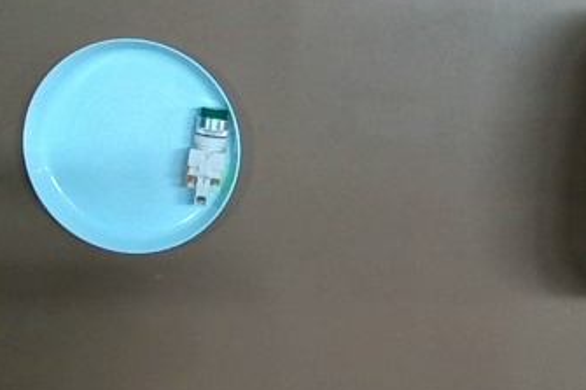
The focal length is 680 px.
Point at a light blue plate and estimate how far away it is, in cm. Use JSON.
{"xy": [114, 111], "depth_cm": 58.4}
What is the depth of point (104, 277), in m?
0.619
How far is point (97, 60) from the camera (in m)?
0.573
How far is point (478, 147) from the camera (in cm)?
59.3
